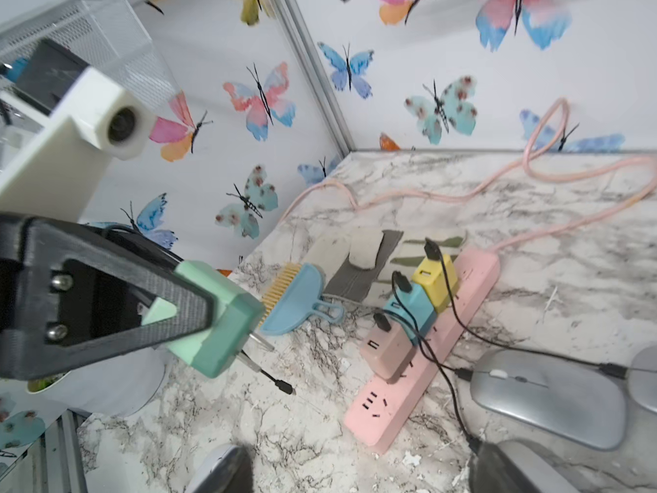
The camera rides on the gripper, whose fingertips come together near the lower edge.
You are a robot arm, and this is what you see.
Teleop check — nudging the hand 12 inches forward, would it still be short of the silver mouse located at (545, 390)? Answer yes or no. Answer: No.
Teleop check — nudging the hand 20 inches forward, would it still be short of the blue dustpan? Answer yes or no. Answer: No.
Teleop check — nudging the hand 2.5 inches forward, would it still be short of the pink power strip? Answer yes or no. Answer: Yes.
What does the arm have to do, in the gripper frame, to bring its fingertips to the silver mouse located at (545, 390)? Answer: Move 5.9 inches right, 4.0 inches down and 5.3 inches forward.
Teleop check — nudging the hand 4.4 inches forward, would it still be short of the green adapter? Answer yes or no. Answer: No.
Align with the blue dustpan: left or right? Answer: Looks like left.
